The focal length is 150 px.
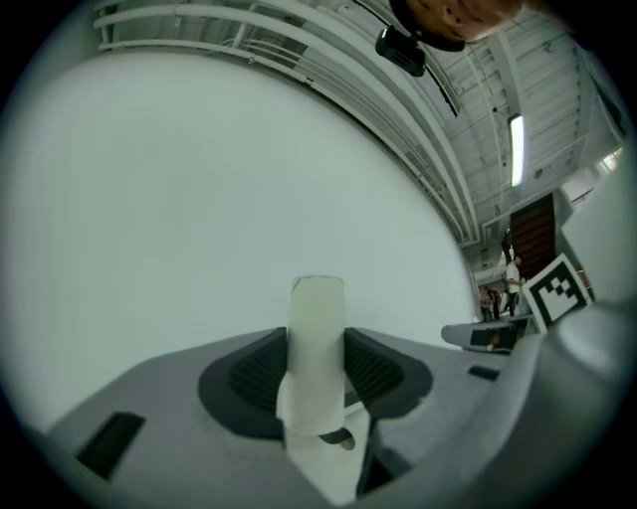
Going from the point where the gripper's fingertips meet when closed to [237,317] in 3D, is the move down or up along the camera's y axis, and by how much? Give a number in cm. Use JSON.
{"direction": "down", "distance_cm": 3.7}

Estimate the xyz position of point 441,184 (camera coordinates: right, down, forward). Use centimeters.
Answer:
(155.6, -89.6, 150.1)

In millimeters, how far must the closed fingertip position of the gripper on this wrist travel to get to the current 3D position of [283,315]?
142

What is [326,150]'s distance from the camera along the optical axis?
0.499m

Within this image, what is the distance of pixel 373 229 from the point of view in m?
0.472

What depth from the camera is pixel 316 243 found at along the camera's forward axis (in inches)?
12.40

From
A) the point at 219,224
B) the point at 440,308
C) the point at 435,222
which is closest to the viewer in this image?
the point at 219,224

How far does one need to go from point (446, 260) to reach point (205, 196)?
1.538 metres

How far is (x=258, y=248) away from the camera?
0.242 m

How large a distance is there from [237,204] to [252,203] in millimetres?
28

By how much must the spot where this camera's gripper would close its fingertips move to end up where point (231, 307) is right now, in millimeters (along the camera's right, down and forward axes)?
(-133, 22, 79)

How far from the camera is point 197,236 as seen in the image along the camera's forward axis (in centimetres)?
19.1

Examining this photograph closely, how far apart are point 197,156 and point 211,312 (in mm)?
299

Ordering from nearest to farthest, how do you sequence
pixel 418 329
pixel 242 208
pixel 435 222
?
pixel 242 208 → pixel 418 329 → pixel 435 222

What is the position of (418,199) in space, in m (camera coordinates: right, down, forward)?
(0.892, -0.498, 1.165)

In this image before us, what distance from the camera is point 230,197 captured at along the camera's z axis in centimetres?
24.0

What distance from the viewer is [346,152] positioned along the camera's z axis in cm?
60.0

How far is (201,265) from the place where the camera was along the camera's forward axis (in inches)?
7.22

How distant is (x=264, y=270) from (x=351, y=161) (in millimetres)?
601

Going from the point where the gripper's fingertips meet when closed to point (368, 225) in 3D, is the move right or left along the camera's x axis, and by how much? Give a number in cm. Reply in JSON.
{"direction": "right", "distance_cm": 15.0}

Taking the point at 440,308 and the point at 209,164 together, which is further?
the point at 440,308

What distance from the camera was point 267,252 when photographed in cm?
24.9

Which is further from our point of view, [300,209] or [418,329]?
[418,329]

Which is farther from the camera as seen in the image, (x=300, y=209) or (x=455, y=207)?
(x=455, y=207)

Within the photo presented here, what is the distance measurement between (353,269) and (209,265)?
293mm

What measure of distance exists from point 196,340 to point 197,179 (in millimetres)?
265

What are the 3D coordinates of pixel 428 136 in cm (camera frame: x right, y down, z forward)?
(112.1, -121.4, 109.9)
